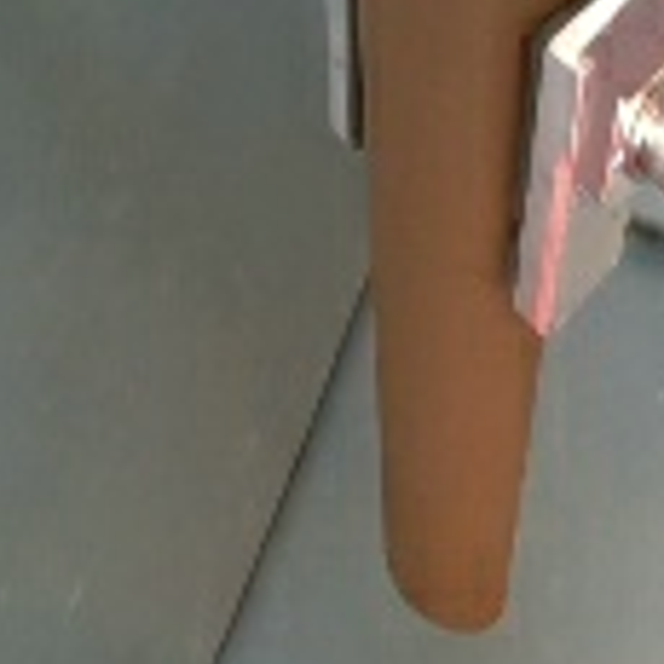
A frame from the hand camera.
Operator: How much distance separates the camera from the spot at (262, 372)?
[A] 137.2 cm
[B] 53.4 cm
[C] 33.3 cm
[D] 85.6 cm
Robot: C
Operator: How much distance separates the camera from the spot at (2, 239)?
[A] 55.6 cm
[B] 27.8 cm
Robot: B
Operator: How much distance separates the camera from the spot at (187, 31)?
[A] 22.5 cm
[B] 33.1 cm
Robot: B
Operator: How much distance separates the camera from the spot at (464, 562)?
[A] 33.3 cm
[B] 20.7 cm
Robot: B
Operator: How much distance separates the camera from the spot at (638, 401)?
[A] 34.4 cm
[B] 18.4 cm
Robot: A
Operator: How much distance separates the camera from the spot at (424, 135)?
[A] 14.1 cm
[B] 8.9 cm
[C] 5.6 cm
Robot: A
